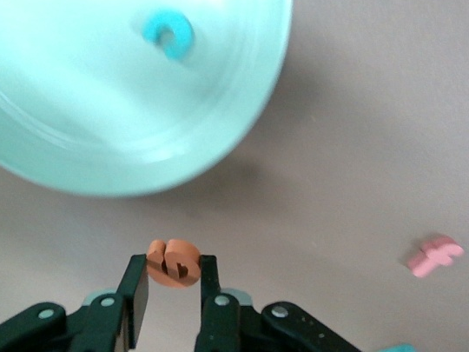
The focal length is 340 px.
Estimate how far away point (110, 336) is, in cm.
9.1
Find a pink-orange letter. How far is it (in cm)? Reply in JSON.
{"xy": [434, 255], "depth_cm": 21.4}
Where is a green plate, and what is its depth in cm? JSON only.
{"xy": [44, 153], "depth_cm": 19.8}
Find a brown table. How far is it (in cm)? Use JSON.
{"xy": [365, 109], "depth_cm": 18.4}
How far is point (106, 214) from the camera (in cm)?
23.4
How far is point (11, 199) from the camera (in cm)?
23.7
